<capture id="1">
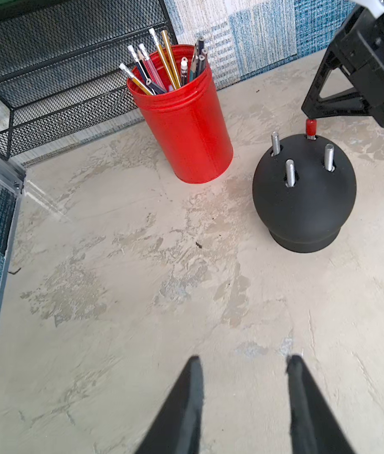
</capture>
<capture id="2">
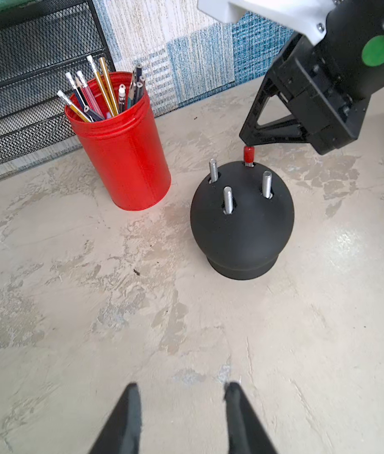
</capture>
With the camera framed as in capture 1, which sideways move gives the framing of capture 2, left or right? right
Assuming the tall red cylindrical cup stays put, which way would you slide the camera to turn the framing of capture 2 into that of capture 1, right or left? left
